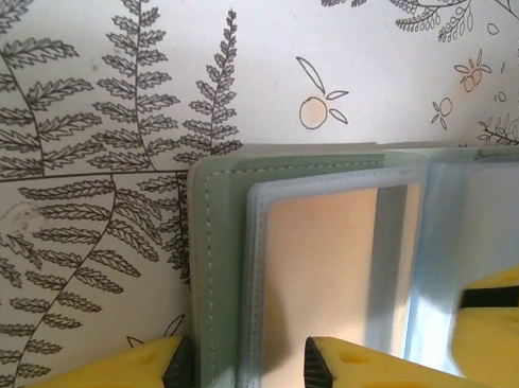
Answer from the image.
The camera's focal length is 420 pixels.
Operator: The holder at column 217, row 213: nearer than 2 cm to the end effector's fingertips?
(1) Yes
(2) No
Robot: 2
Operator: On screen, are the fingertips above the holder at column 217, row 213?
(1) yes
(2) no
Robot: 2
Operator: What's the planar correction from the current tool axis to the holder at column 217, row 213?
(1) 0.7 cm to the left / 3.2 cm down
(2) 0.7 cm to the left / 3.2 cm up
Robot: 2
